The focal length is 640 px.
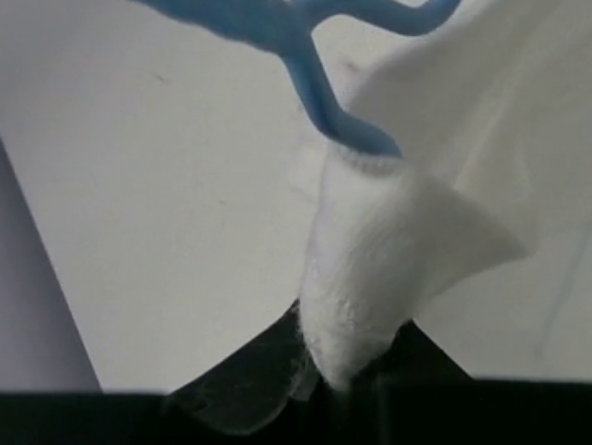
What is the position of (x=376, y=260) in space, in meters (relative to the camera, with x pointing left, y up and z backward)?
(-0.013, -0.006, -0.103)

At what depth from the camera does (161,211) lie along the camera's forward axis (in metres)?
0.53

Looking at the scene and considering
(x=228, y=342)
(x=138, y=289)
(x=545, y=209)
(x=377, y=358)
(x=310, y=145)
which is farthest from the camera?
(x=138, y=289)

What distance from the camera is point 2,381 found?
0.55m

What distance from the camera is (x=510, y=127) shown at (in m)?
0.36

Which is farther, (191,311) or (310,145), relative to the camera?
(191,311)

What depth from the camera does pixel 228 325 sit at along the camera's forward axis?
49.1cm

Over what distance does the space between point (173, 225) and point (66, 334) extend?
16.4 centimetres

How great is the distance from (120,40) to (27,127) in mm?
135

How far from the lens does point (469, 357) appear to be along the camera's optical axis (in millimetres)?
388

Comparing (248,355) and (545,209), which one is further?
(545,209)

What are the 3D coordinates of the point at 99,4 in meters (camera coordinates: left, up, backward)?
(0.165, 0.185, -0.561)

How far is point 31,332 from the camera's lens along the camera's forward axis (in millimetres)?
586

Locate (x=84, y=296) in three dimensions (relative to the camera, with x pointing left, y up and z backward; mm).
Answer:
(180, -63, -577)

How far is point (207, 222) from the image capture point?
500mm

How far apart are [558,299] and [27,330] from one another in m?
0.45

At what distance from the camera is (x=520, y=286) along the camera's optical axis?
371 millimetres

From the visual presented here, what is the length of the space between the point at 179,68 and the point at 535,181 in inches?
11.45

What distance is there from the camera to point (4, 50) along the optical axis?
0.63 m

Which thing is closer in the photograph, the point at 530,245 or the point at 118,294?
the point at 530,245

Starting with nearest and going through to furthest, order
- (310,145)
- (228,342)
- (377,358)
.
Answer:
(377,358)
(310,145)
(228,342)

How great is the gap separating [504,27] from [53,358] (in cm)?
46.3

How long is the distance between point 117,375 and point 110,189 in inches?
6.09
